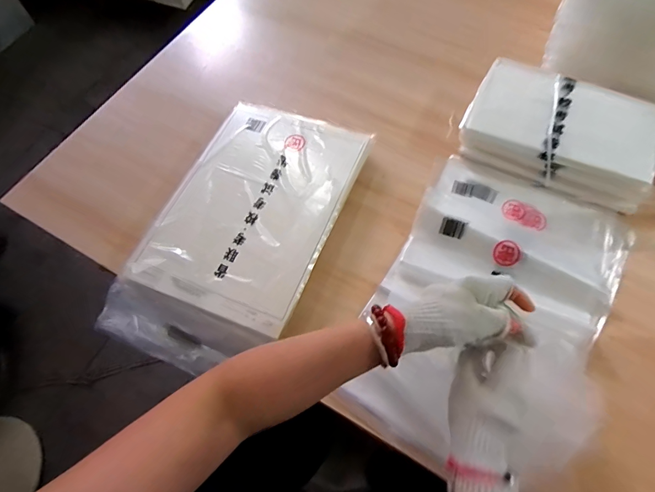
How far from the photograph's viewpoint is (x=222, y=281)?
577mm

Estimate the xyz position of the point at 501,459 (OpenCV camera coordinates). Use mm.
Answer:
(159, 196, 350)

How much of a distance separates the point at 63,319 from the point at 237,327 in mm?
1175

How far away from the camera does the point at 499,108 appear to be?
2.110ft

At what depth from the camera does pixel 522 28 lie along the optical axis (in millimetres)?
872

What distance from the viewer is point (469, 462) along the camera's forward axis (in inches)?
13.68

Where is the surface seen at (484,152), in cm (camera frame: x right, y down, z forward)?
(27.1, -16.1, 65.8)

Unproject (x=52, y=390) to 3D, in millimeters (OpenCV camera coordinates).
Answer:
(-967, 509, 1344)

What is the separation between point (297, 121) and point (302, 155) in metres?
0.087

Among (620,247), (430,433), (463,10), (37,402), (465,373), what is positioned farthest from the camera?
(37,402)

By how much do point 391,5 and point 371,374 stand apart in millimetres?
823

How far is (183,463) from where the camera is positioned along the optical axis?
301mm

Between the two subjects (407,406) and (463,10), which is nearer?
(407,406)

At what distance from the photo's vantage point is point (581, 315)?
0.558 meters

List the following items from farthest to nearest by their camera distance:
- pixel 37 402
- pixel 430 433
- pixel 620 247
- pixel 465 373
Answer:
pixel 37 402
pixel 620 247
pixel 430 433
pixel 465 373

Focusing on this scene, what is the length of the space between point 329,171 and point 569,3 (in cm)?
51.1

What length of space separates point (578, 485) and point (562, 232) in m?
0.357

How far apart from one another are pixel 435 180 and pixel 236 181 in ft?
1.141

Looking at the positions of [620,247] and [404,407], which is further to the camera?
[620,247]

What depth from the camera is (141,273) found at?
1.895 feet

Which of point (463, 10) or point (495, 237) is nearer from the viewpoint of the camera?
point (495, 237)

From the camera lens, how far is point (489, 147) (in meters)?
0.651

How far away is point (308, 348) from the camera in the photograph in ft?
1.193
